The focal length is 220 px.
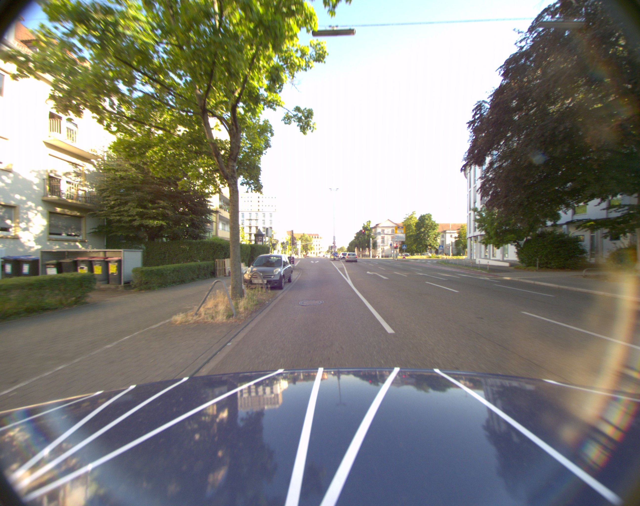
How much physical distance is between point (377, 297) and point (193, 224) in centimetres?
1328

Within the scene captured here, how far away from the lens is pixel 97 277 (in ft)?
27.9

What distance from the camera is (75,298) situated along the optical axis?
6.19 m

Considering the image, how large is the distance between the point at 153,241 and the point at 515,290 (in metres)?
21.3

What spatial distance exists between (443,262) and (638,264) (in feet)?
86.9

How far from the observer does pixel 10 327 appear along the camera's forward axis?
4955 mm

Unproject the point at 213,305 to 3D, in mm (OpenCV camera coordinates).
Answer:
(-3184, 1461, 6629)

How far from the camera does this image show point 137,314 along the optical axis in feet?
20.0

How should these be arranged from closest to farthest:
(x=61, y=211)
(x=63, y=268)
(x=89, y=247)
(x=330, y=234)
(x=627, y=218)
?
(x=63, y=268), (x=627, y=218), (x=61, y=211), (x=89, y=247), (x=330, y=234)

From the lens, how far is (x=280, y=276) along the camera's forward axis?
938 cm

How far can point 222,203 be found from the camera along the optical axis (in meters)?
29.7

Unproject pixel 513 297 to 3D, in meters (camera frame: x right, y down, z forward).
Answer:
(7.31, 1.59, 8.54)

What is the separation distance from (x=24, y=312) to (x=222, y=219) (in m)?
28.5

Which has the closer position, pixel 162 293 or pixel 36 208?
pixel 162 293

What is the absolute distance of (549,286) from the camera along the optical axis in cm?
1110

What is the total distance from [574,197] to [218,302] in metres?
17.7

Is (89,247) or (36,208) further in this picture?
(89,247)

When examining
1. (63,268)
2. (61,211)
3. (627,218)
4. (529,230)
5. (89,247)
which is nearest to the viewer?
(63,268)

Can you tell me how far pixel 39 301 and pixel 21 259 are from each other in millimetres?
6140

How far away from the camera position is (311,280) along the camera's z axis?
1354 cm

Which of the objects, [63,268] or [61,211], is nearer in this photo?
[63,268]

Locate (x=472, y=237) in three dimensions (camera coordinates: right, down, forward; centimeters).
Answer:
(2352, -280, 3485)

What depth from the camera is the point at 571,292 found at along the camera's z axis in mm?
9868
